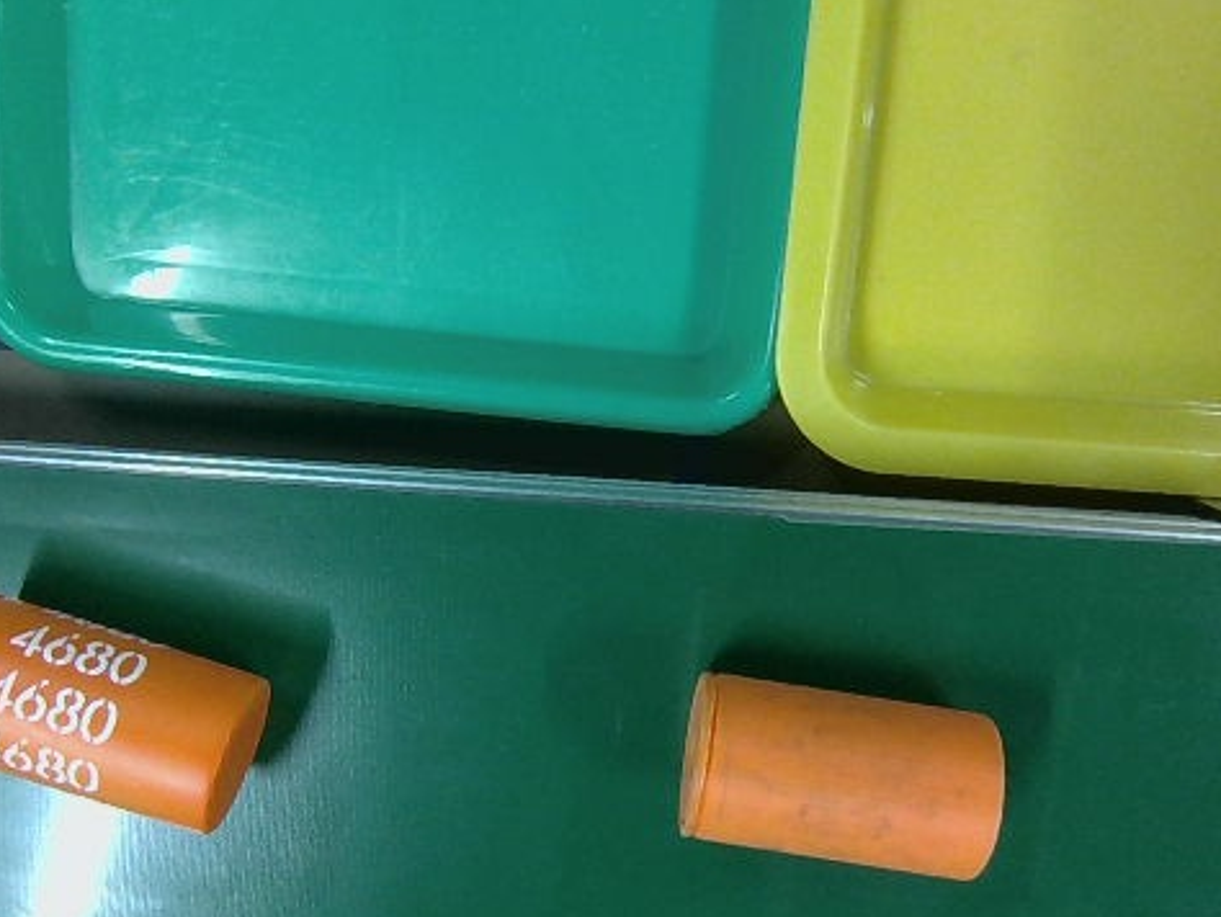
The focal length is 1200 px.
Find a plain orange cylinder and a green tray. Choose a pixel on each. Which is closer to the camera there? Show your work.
Plain orange cylinder: pixel (794, 768), depth ≈ 31.7 cm
Green tray: pixel (457, 176), depth ≈ 37.2 cm
Comparison: 31.7 < 37.2
Answer: plain orange cylinder
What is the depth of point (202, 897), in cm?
36.7
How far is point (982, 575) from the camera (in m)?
0.331
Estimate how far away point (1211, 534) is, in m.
0.327
